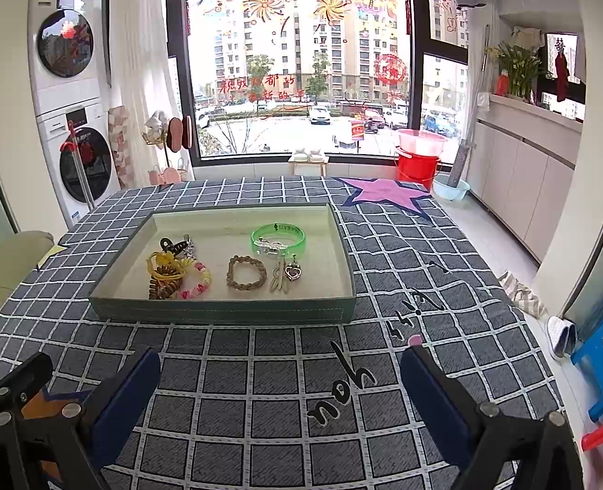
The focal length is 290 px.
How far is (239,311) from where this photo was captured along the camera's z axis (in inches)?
10.12

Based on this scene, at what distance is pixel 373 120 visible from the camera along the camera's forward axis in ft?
6.629

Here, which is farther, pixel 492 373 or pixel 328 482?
pixel 492 373

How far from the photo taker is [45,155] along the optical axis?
1.009 m

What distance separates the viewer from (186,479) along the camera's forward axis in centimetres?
13.7

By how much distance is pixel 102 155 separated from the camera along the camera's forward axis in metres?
1.518

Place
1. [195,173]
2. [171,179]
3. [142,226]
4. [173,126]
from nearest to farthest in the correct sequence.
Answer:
[142,226] < [173,126] < [171,179] < [195,173]

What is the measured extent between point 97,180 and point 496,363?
6.773ft

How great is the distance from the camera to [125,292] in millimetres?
302

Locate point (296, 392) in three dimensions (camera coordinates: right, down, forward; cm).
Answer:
(-0.2, 11.8, 20.8)

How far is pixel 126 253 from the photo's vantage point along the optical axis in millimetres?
339

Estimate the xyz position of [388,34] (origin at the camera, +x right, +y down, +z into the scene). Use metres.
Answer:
(0.674, -1.577, 1.625)

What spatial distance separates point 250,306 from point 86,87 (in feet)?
6.381

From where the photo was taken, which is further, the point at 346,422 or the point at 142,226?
the point at 142,226

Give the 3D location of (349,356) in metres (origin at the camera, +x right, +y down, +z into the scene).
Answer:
(0.044, 0.098, 0.239)

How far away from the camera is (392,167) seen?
210.2 cm

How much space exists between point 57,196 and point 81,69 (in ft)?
2.772

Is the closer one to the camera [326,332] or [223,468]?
[223,468]

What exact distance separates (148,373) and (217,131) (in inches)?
89.78

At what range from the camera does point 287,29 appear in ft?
5.399

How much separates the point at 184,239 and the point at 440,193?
2009mm

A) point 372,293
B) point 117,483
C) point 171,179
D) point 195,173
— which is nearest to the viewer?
point 117,483

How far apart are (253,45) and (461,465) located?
2293 mm
